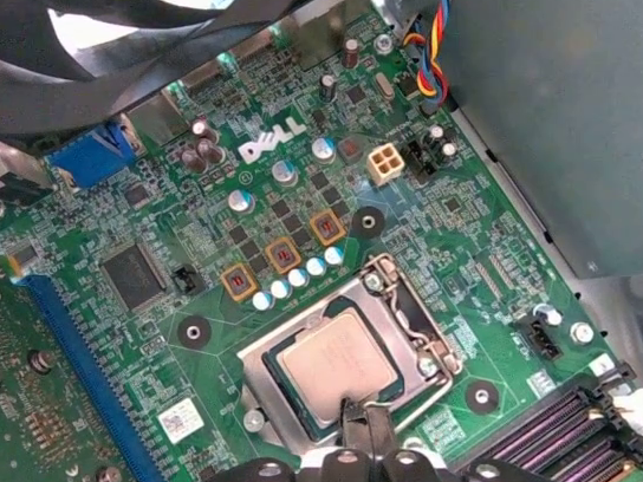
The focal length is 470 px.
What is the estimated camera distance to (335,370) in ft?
0.526

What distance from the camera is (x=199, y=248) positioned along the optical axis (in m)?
0.172

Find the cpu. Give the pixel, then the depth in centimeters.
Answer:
(336, 362), 16.1 centimeters

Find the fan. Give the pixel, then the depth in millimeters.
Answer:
(138,25), 122 millimeters

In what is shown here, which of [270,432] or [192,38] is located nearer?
[192,38]

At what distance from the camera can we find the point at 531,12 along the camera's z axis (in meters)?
0.121

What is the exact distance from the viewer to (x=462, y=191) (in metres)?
0.174

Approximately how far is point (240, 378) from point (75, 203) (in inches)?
3.49

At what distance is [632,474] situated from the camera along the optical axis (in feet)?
0.485

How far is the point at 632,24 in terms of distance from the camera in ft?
0.316

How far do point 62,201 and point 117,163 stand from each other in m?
0.026

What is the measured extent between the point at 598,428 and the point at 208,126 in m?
0.173

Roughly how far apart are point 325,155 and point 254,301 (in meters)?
0.057

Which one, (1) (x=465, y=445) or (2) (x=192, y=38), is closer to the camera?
(2) (x=192, y=38)

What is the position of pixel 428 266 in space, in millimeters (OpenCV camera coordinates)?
(39, 9, 171)

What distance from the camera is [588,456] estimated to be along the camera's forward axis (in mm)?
155

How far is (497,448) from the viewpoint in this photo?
0.511 feet

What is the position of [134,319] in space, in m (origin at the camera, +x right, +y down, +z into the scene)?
(-0.067, 0.028, 0.169)
